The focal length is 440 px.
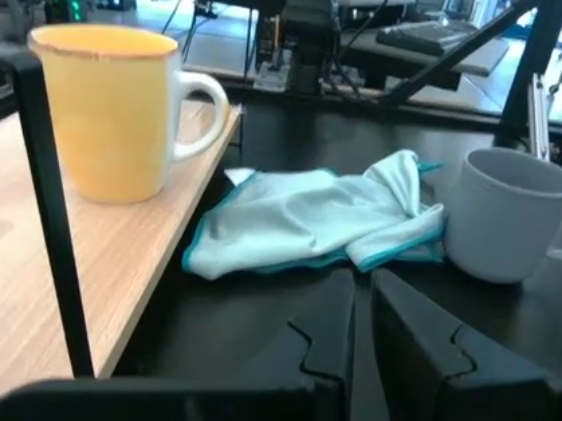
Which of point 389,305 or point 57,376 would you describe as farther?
point 57,376

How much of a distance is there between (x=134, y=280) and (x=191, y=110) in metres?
0.305

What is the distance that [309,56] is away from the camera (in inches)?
27.58

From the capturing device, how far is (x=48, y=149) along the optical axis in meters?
0.127

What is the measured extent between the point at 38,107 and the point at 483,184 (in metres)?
0.284

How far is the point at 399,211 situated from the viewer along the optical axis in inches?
16.08

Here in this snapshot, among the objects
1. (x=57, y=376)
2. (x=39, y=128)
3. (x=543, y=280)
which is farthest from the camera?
(x=543, y=280)

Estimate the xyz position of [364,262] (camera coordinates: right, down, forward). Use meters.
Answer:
(0.066, 0.041, 0.338)

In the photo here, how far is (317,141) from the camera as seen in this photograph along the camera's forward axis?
58.5cm

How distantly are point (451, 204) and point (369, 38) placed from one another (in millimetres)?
769

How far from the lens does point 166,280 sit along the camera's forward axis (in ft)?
1.047

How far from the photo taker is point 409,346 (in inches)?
2.80

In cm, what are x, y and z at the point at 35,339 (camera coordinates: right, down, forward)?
(-11.4, 6.0, 21.3)

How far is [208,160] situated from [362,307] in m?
0.195

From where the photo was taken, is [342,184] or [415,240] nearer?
[415,240]

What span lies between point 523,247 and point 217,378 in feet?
0.788

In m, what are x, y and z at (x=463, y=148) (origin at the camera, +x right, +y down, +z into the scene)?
(0.273, -0.094, 0.628)

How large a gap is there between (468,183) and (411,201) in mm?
85

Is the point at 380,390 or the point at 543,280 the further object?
the point at 543,280

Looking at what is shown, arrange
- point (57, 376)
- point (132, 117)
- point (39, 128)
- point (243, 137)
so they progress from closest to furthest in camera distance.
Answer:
point (39, 128) → point (57, 376) → point (132, 117) → point (243, 137)

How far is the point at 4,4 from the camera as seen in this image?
12.723ft

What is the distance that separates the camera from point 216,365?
0.259 meters

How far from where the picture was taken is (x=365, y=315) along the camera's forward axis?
11.86 inches
